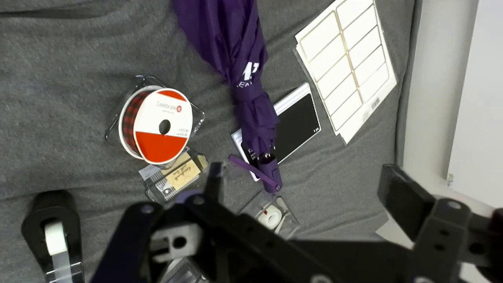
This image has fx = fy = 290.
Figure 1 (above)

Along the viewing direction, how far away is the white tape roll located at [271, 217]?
64.1 centimetres

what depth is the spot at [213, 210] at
10.9 centimetres

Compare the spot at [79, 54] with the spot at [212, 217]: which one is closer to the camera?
the spot at [212, 217]

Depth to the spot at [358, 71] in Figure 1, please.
68.4 centimetres

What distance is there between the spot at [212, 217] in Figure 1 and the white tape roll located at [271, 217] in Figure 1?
55.7 centimetres

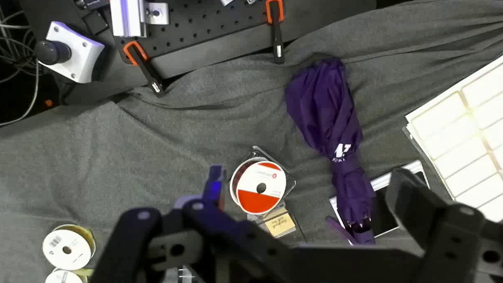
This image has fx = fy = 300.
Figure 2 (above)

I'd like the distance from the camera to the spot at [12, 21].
54.0 centimetres

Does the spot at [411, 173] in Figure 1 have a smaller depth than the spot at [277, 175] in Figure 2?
no

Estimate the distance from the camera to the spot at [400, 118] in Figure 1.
85.3 centimetres

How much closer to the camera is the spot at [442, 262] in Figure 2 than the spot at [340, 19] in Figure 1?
51.9 centimetres

